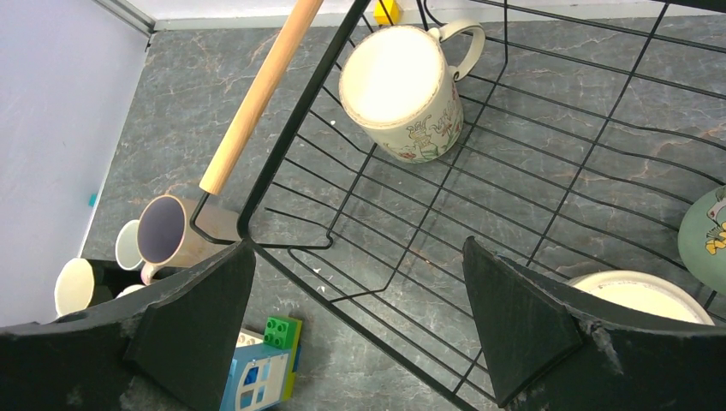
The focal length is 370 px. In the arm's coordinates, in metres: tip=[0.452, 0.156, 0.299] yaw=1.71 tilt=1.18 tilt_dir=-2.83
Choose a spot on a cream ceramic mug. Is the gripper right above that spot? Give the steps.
Cream ceramic mug: at (399, 96)
Spot straight below the gripper: (460, 283)
Error right in the image ≈ -0.023 m
Error up in the image ≈ 0.155 m
Image right, in the arm's axes = (cos(yaw), sin(yaw)) = (cos(1.71), sin(1.71)) = (-0.139, 0.990)
Image up, in the arm's axes = (-sin(yaw), cos(yaw)) = (-0.990, -0.139)
Move = error right × image right + error up × image up = -0.023 × (-0.139, 0.990) + 0.155 × (-0.990, -0.139) = (-0.150, -0.044) m
New position = tip + move = (0.452, 0.156) + (-0.150, -0.044) = (0.302, 0.112) m
Distance to move = √((-0.150)² + (-0.044)²) = 0.156 m
Lined up (within 0.02 m)? 0.156 ≥ 0.02, so no
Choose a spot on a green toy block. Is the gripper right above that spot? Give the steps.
Green toy block: at (281, 327)
Spot straight below the gripper: (460, 283)
Error right in the image ≈ -0.207 m
Error up in the image ≈ -0.049 m
Image right, in the arm's axes = (cos(yaw), sin(yaw)) = (cos(1.71), sin(1.71)) = (-0.139, 0.990)
Image up, in the arm's axes = (-sin(yaw), cos(yaw)) = (-0.990, -0.139)
Move = error right × image right + error up × image up = -0.207 × (-0.139, 0.990) + (-0.049) × (-0.990, -0.139) = (0.077, -0.198) m
New position = tip + move = (0.452, 0.156) + (0.077, -0.198) = (0.529, -0.042) m
Distance to move = √(0.077² + (-0.198)²) = 0.212 m
Lined up (within 0.02 m)? 0.212 ≥ 0.02, so no
